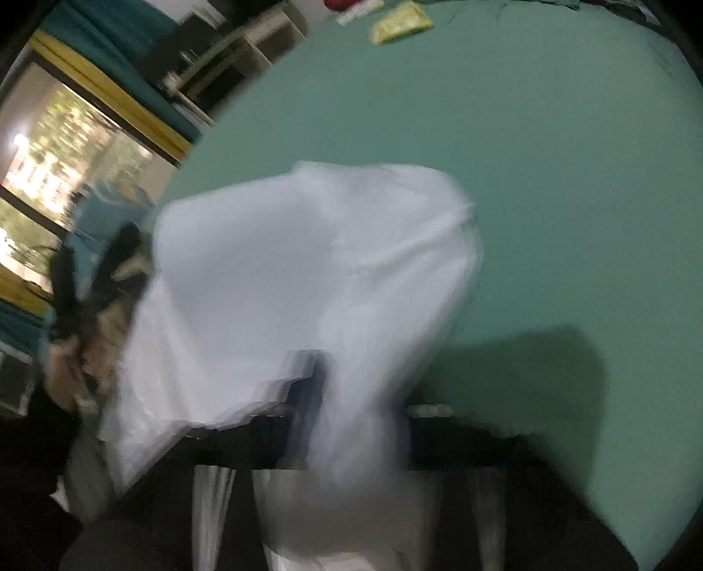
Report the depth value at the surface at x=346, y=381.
11.4 cm
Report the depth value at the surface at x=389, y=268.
12.6 cm
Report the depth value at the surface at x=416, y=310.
11.5 cm
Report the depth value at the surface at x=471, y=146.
15.0 cm
